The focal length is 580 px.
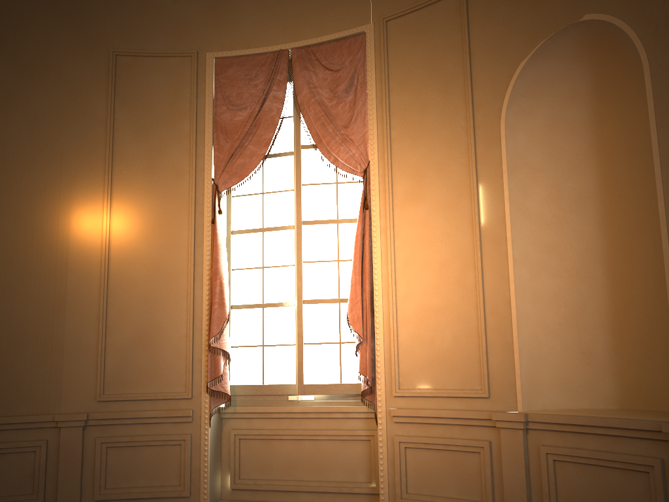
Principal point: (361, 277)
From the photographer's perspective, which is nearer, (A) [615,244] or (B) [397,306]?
(A) [615,244]

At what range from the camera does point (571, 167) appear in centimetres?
376

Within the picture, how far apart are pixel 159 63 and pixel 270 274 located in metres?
1.98

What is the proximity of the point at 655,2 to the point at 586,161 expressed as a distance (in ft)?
3.31

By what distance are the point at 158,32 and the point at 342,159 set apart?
198 cm

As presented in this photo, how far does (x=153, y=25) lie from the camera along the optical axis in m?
4.82

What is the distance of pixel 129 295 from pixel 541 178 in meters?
3.15

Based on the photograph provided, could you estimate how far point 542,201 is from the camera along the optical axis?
375cm

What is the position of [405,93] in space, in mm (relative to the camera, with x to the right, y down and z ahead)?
(321, -1338, 4215)

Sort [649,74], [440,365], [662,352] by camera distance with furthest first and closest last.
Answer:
[440,365], [662,352], [649,74]

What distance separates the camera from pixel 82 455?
4.26 m

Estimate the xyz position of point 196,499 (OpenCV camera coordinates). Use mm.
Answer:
(-1219, 1640, 4283)

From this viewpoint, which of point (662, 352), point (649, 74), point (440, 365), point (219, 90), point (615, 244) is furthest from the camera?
point (219, 90)

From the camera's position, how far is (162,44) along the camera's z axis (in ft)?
15.7

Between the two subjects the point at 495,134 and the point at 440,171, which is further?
the point at 440,171

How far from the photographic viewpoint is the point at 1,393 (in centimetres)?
417

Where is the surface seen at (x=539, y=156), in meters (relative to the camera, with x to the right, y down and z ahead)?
(1.17, -0.79, 3.79)

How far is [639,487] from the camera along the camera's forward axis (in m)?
2.91

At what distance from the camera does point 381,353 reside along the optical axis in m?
4.07

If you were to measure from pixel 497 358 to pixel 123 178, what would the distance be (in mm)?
3183

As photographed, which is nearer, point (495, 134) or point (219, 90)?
point (495, 134)

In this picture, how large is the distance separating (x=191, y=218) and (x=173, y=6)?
184 cm

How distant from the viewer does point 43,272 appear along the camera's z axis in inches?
172
